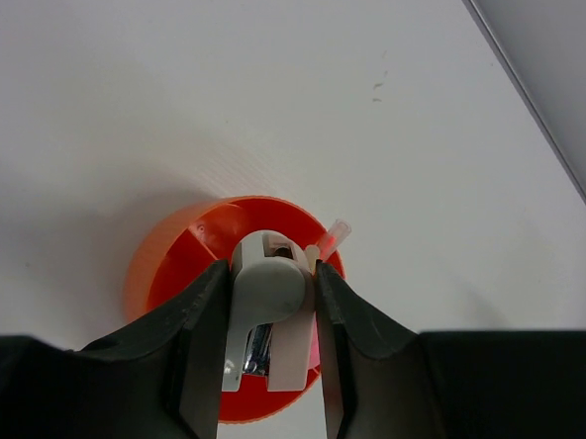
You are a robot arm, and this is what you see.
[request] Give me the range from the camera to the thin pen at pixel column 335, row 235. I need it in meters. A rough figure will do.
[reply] 0.27
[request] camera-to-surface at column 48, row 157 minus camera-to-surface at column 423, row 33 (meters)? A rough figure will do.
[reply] -0.23
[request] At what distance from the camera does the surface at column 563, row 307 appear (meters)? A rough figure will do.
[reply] 0.71
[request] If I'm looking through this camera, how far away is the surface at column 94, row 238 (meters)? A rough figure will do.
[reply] 0.28
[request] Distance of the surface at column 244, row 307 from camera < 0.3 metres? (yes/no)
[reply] Yes
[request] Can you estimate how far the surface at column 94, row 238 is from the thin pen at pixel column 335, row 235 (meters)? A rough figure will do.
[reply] 0.17
